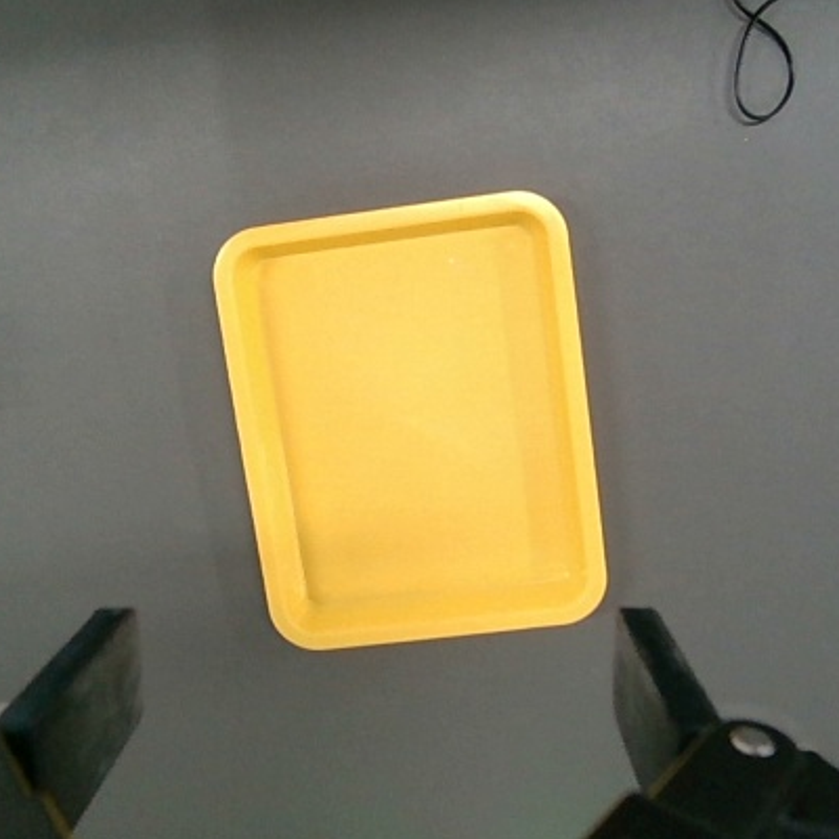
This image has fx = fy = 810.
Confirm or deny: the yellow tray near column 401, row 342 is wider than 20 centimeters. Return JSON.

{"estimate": true}

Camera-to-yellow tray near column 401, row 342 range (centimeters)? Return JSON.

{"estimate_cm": 63.5}

